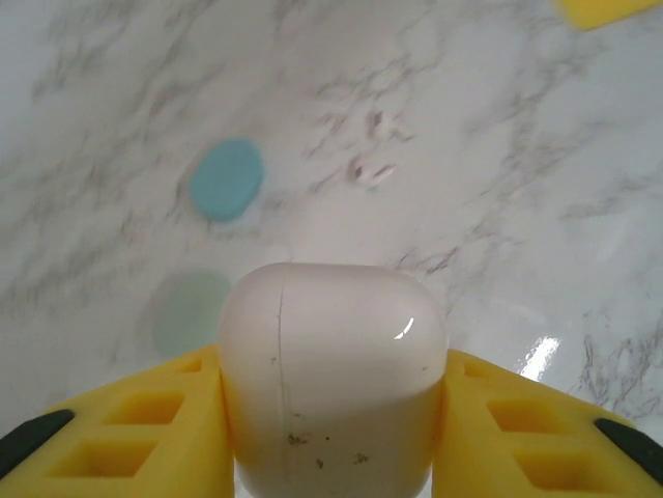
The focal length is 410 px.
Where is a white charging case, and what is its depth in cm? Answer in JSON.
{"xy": [333, 350], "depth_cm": 6.7}
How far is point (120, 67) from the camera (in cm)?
32.0
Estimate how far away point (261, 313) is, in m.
0.069
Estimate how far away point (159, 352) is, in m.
0.266
